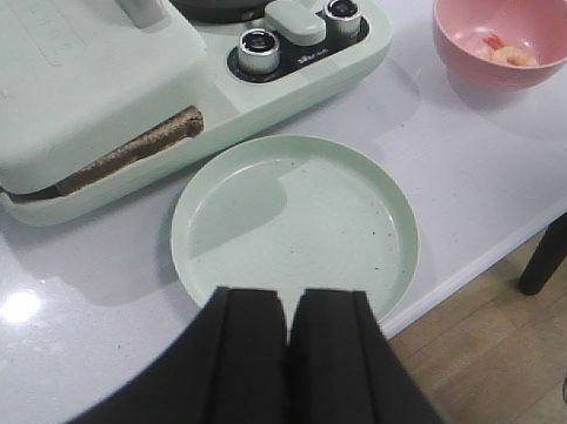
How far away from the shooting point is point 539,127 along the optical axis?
524 mm

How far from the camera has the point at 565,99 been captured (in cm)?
54.4

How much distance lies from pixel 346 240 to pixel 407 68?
0.212 metres

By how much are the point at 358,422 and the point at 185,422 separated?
0.073ft

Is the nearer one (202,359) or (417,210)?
(202,359)

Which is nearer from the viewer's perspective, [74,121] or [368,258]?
[74,121]

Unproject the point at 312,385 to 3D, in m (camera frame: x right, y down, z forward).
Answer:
(0.004, 0.025, 0.083)

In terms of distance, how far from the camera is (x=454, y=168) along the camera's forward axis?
494mm

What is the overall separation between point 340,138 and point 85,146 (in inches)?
8.82

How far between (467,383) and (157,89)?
3.333 feet

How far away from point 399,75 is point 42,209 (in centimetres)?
34.4

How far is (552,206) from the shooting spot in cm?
47.6

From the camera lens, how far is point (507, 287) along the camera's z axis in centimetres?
130.3

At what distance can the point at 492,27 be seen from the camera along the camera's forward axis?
571mm

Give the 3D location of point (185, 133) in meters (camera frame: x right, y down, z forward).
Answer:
(-0.072, -0.057, 0.420)

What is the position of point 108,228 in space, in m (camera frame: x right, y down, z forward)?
(-0.135, 0.013, 0.450)

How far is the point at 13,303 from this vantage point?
41.5 cm

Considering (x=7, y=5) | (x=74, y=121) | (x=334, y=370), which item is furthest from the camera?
(x=7, y=5)

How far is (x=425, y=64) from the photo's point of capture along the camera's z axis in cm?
56.5

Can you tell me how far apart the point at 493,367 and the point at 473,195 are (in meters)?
0.842

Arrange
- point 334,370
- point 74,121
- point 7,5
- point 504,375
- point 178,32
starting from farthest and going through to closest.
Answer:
1. point 504,375
2. point 7,5
3. point 178,32
4. point 74,121
5. point 334,370

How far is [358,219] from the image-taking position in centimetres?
45.5
